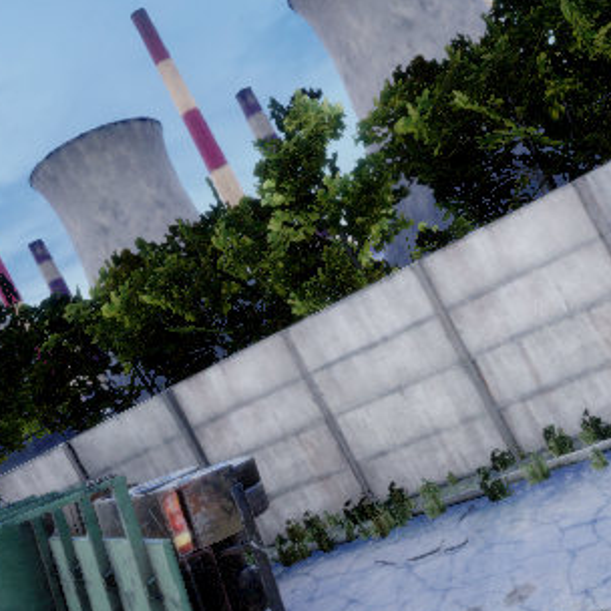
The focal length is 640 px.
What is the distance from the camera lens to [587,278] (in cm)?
1004

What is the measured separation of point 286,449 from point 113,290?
5.71m

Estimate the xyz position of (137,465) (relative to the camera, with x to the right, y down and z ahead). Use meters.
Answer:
(-3.54, 3.35, 13.48)

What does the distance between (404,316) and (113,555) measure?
5999mm

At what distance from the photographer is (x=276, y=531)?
1275 centimetres

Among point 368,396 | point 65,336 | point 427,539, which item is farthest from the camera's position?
point 65,336

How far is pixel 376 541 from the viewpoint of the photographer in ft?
34.7

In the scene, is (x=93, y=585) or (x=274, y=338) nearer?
(x=93, y=585)

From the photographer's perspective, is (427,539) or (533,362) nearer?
(427,539)

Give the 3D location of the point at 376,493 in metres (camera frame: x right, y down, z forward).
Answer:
(1.30, 3.44, 11.87)

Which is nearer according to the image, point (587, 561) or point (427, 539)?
point (587, 561)

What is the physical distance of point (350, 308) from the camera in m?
11.3

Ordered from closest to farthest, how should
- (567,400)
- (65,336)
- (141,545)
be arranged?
1. (141,545)
2. (567,400)
3. (65,336)

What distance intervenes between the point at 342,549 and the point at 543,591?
445cm

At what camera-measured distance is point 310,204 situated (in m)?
13.5

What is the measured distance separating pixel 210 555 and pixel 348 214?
26.7ft

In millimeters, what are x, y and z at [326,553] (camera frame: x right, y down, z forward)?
(351, 4276, 11147)

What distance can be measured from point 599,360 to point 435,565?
4134 millimetres

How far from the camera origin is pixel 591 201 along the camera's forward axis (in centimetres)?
977

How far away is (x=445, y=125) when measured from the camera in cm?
1396

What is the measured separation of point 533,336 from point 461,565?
3861 mm

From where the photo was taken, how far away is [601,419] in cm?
1034

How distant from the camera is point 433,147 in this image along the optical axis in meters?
13.8
